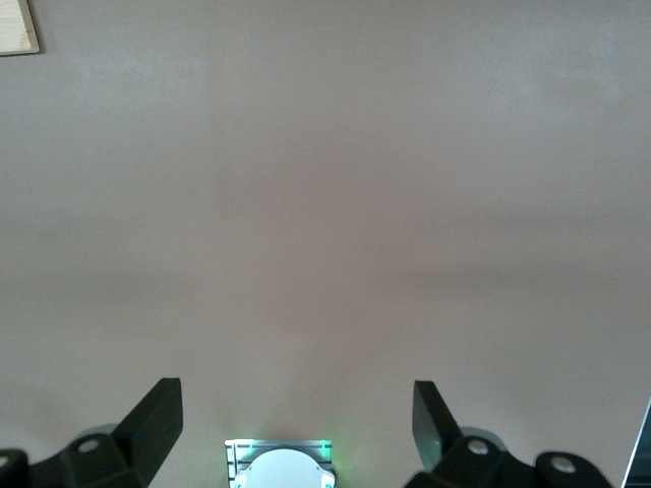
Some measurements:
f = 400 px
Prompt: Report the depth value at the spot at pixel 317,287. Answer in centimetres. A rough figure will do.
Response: Somewhere near 63 cm.

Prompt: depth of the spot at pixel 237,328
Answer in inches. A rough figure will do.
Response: 26 in.

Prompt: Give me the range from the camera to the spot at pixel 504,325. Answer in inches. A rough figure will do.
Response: Close to 26 in.

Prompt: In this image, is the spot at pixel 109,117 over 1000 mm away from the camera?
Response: No.

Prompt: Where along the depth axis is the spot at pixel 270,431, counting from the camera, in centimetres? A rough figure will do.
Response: About 72 cm.

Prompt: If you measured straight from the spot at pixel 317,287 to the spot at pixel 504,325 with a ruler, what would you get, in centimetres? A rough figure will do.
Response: It comes to 32 cm.

